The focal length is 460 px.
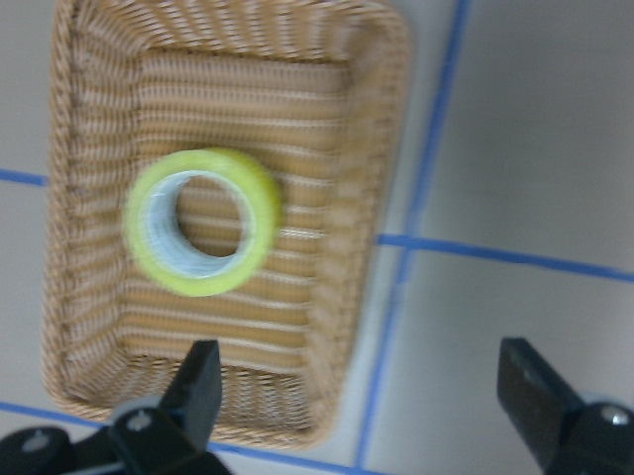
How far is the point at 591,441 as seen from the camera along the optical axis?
95 millimetres

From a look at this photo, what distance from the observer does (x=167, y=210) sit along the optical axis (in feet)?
1.289

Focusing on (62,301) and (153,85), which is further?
(153,85)

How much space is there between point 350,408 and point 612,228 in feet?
0.941

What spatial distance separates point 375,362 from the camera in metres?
0.430

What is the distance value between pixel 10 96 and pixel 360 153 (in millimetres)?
320

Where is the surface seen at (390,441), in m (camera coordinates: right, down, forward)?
(0.067, 0.198, 0.441)

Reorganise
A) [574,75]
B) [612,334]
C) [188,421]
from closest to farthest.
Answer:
[188,421] < [574,75] < [612,334]

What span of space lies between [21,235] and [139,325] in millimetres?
141

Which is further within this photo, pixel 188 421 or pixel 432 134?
pixel 432 134

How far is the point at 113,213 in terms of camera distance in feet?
1.275

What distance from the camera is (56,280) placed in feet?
1.135

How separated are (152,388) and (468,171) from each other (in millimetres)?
331

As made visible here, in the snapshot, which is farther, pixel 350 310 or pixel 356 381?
pixel 356 381

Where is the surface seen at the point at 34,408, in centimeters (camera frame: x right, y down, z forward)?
(-28.4, 17.0, 45.1)

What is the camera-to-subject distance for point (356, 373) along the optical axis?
0.433 meters

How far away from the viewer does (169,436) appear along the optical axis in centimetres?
9.1

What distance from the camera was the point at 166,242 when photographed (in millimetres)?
385

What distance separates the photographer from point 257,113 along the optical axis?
1.258 ft

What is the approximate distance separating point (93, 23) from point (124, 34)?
0.091 ft

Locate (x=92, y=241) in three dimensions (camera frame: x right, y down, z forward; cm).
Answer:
(-18.6, 0.4, 37.3)

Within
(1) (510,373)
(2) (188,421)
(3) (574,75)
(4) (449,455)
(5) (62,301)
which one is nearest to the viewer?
(2) (188,421)

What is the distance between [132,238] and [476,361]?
1.054 ft
